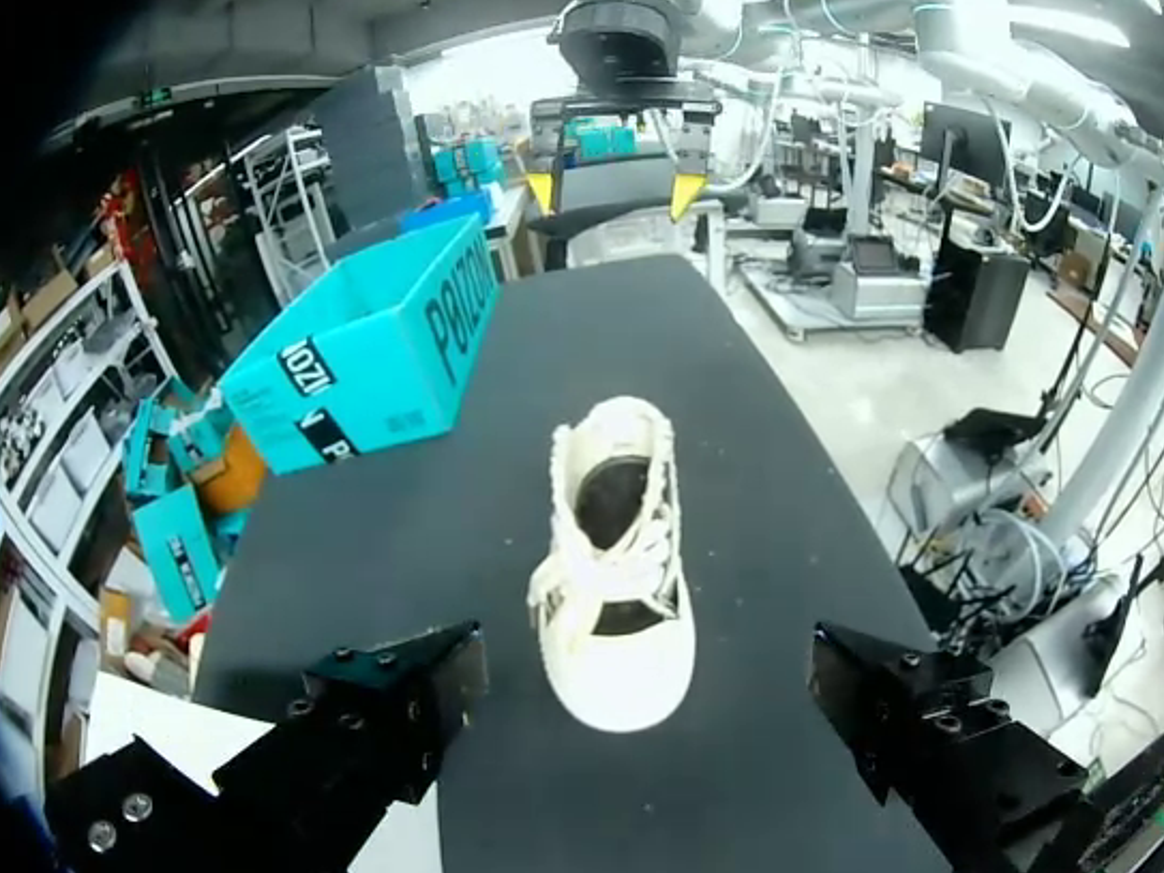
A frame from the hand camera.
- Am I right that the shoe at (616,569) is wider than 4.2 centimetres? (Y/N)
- Y
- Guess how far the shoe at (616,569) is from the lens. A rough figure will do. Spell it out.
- Twenty-five centimetres
